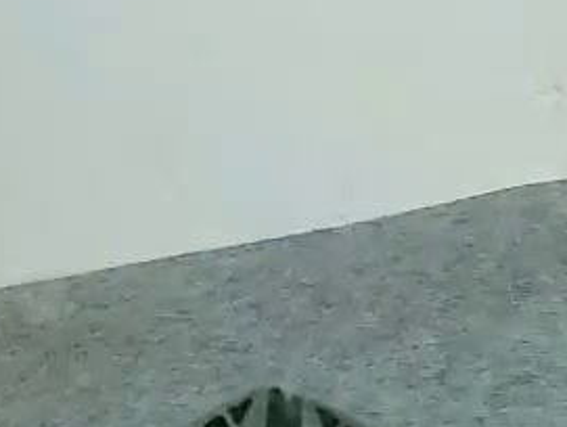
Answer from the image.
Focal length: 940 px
Pixel (197, 107) sits 0.460m from the camera.
The z-distance from the camera to pixel (120, 51) is 0.445m.
Looking through the camera, pixel (503, 34) is about 0.463m away.
From the lens, pixel (312, 9) is about 0.448m away.
Pixel (402, 310) has a depth from the camera of 0.407m.
